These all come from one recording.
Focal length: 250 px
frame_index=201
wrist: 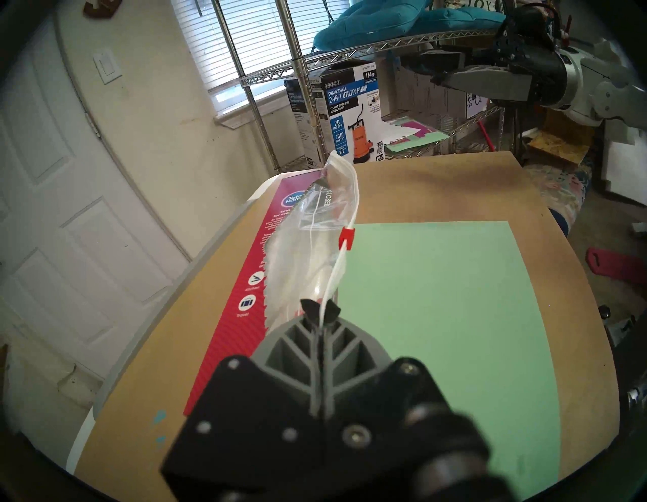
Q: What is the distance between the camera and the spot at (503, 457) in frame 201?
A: 0.117 metres
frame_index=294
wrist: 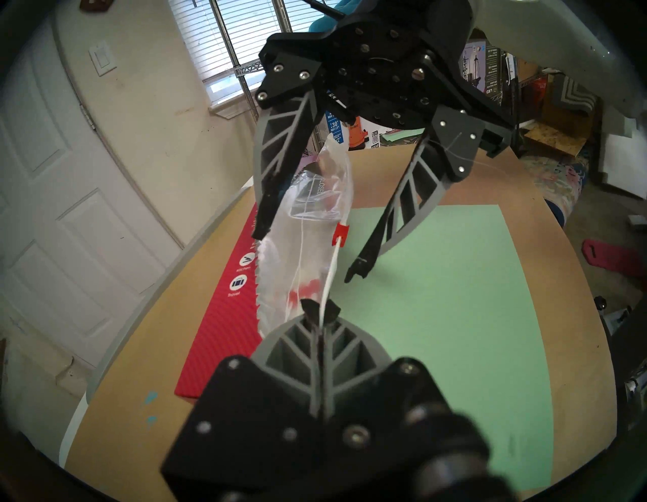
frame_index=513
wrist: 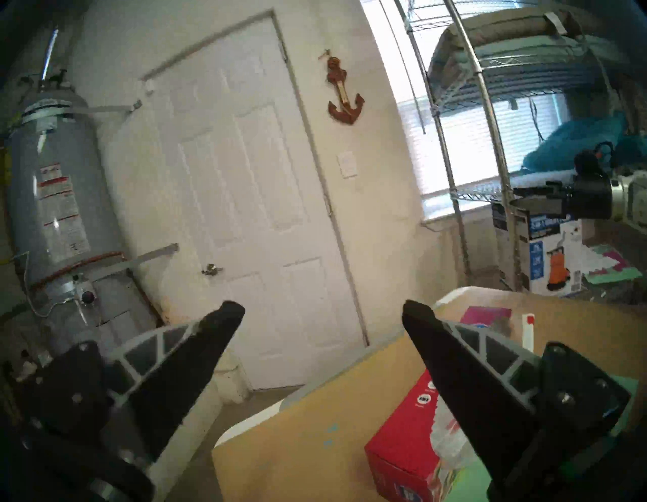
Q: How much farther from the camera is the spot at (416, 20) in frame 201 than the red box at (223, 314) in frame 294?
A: 0.601 metres
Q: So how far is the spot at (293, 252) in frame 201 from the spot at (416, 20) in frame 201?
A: 1.079 metres
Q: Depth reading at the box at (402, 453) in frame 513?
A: 0.178 metres
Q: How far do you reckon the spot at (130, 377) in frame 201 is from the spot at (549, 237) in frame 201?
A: 0.484 metres
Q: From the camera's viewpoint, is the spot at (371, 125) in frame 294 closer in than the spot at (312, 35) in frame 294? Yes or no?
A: no
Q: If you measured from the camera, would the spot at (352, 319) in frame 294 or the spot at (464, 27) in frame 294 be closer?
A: the spot at (464, 27) in frame 294
